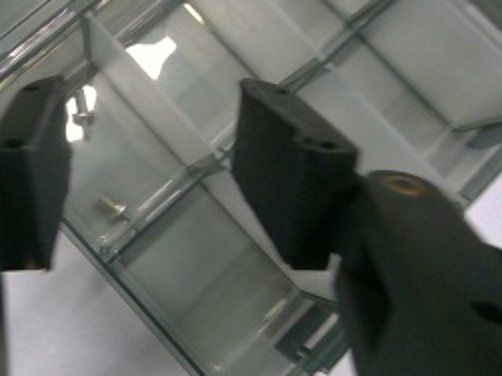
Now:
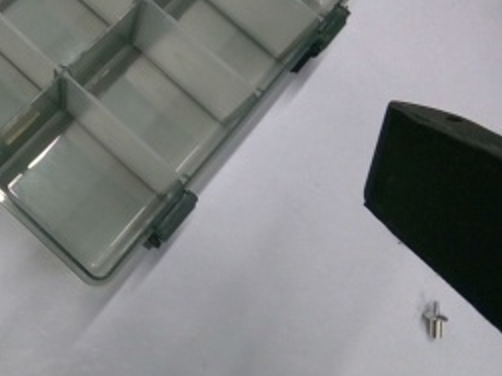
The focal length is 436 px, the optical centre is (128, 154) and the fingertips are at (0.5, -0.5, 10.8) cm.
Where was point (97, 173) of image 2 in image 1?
[226, 252]
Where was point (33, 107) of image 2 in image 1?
[172, 182]
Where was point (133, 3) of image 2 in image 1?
[305, 65]
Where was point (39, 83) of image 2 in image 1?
[172, 145]
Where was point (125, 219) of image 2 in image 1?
[255, 313]
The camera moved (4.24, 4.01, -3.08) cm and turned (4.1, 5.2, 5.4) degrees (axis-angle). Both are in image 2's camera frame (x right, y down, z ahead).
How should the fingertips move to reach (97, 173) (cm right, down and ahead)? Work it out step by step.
Match in image 1: (226, 252)
Lens distortion: small
Without the rotation = (226, 252) rotated by (-4.1, -5.2, -5.4) degrees = (197, 275)
Shift in y = 275 − 173 = 102 px
Pixels from centre = 275 − 154 = 121 px
Depth = (focal length × move down − pixels from centre × move ahead) ÷ shift = (436 × 4.01 − 121 × (-3.08)) ÷ 102 = (1748.36 − (-372.68)) ÷ 102 = 2121.04 ÷ 102 = 20.8 cm
Right of the camera = (x − centre x) × depth ÷ focal length = (97 − 128) × 20.8 ÷ 436 = -1.5 cm
Down from the camera = (y − centre y) × depth ÷ focal length = (173 − 154) × 20.8 ÷ 436 = 0.9 cm
Offset = (right, down, depth) − fingertips = (-1.5, 0.9, 20.8) − (0.5, -0.5, 10.8) = (-2.0, 1.4, 10.0) cm
Between the fingers? no
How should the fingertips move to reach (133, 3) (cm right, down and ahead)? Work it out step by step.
Match in image 1: (305, 65)
Lens distortion: small
Without the rotation = (305, 65) rotated by (-4.1, -5.2, -5.4) degrees = (251, 86)
Shift in x = 251 − 133 = 118 px
Pixels from centre = 251 − 128 = 123 px
Depth = (focal length × move right − pixels from centre × move ahead) ÷ shift = (436 × 4.24 − 123 × (-3.08)) ÷ 118 = (1848.64 − (-378.84)) ÷ 118 = 2227.48 ÷ 118 = 18.9 cm
Right of the camera = (x − centre x) × depth ÷ focal length = (133 − 128) × 18.9 ÷ 436 = 0.2 cm
Down from the camera = (y − centre y) × depth ÷ focal length = (3 − 154) × 18.9 ÷ 436 = -6.5 cm
Offset = (right, down, depth) − fingertips = (0.2, -6.5, 18.9) − (0.5, -0.5, 10.8) = (-0.3, -6.0, 8.1) cm
Between the fingers? no
